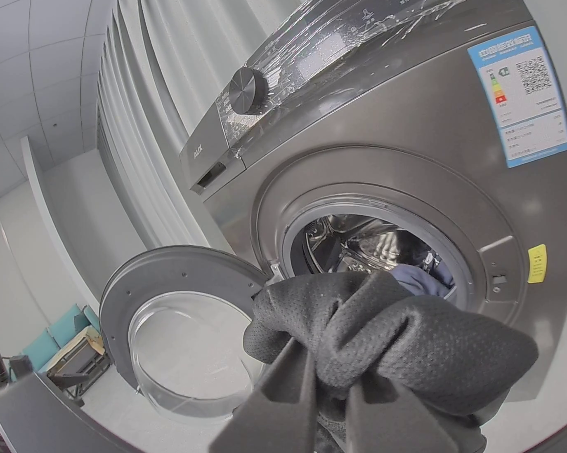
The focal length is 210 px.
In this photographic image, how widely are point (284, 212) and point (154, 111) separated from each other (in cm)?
142.8

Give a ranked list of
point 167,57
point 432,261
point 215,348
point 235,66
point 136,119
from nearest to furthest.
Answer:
1. point 215,348
2. point 432,261
3. point 235,66
4. point 167,57
5. point 136,119

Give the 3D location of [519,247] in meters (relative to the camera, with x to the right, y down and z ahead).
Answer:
(0.237, 0.029, 0.137)

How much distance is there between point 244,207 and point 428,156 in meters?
0.302

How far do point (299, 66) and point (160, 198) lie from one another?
175.5cm

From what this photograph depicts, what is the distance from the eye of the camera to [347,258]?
2.203 feet

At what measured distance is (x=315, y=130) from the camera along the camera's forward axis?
218 millimetres

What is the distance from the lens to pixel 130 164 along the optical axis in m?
1.708

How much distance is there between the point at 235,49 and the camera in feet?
2.440

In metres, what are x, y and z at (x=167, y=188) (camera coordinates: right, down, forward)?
(-0.837, -0.252, 1.468)

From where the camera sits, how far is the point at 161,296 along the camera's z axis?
396 mm

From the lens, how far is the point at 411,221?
208mm

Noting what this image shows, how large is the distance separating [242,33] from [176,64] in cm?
55.0

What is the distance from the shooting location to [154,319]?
1.281 feet

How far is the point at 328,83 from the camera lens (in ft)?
0.586

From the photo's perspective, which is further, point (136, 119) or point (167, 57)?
point (136, 119)

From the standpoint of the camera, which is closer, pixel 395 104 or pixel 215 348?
pixel 395 104

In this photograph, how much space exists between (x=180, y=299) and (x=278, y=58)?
429 mm

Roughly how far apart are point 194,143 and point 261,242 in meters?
0.231

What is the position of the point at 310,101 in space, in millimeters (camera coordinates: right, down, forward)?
(24, -131, 201)

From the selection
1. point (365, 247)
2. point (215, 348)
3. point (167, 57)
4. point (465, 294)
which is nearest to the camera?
point (465, 294)

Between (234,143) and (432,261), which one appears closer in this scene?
(234,143)

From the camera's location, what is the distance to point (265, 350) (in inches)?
3.73
